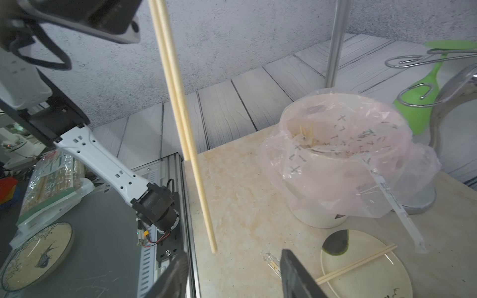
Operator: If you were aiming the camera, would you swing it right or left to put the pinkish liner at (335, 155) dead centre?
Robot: right
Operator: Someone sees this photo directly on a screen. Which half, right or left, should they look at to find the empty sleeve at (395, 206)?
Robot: right
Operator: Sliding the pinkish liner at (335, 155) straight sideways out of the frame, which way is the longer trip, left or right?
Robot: left
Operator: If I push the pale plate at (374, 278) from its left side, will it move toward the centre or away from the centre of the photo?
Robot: away from the centre
